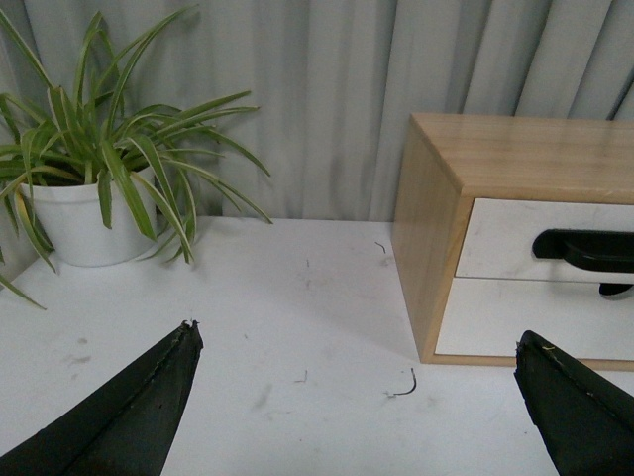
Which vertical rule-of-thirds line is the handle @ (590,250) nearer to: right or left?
right
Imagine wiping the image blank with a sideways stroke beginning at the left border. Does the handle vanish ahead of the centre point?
no
